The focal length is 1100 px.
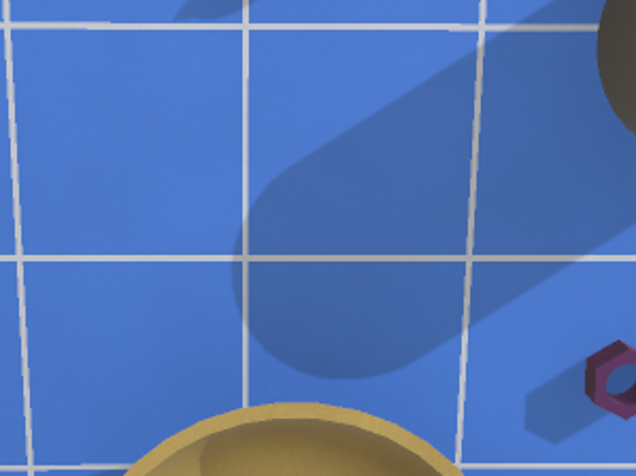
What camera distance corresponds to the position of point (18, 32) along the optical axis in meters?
0.204

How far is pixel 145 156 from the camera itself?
8.26 inches

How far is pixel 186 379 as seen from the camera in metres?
0.219

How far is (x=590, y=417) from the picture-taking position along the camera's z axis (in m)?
0.227
